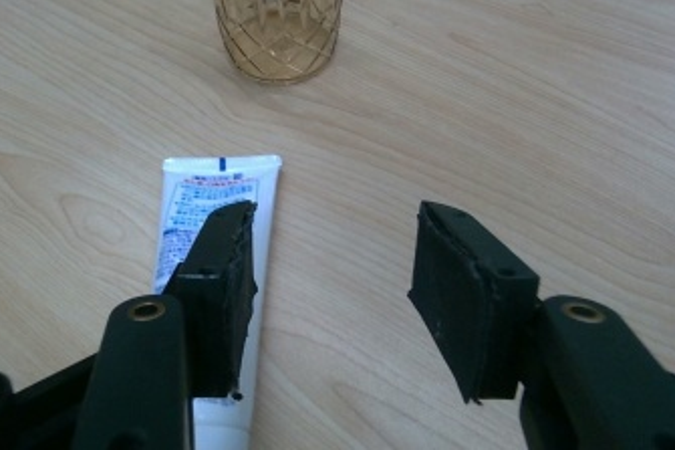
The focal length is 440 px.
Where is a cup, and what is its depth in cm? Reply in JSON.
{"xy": [279, 1], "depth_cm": 22.0}
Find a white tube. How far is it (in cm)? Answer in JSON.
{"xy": [208, 182], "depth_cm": 22.1}
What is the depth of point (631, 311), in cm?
19.2
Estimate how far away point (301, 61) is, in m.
0.253
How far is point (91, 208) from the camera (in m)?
0.224
